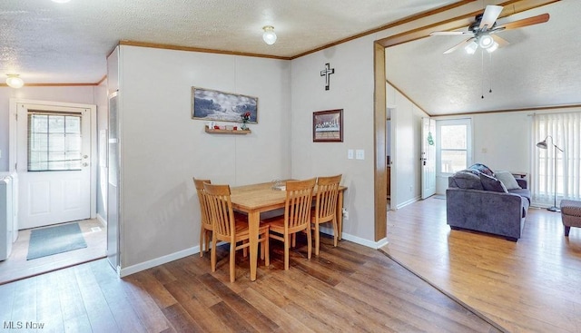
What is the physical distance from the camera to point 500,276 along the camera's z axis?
8.63 feet

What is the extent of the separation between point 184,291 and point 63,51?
275cm

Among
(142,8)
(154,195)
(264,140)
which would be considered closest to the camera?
(142,8)

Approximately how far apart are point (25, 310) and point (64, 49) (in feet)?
7.97

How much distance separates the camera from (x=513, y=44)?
3533 mm

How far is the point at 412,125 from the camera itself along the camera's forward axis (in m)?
6.02

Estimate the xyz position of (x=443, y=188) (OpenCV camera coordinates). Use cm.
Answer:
(382, 54, 691)

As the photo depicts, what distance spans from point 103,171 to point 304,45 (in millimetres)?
3765

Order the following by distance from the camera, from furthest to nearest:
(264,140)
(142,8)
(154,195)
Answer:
(264,140), (154,195), (142,8)

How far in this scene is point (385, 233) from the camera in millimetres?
3480

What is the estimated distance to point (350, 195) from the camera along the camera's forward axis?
11.5 ft

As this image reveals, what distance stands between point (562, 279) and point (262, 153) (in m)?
3.37

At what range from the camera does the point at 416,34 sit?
2.89 m

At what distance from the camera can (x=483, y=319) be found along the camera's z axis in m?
1.97

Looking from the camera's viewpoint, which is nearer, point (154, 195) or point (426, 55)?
point (154, 195)

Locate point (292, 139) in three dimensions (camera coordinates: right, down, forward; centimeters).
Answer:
(3, -40, 409)

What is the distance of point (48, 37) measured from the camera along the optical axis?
2.49m

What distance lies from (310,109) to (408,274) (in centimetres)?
236

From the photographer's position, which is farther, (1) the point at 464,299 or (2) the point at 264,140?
(2) the point at 264,140

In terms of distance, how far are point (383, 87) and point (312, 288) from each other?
2391 millimetres

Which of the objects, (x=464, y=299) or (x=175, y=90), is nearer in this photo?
(x=464, y=299)

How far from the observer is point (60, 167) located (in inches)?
178

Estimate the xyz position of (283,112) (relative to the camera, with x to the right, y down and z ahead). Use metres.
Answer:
(-0.10, -0.79, 4.02)
